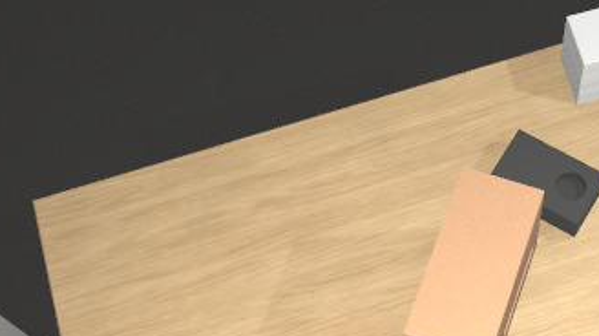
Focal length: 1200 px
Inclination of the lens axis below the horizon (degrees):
66°
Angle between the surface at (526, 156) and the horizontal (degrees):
0°
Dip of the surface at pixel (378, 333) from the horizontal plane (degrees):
0°
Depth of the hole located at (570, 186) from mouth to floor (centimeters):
1.3 cm
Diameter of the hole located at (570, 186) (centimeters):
2.8 cm
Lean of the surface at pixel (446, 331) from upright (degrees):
90°
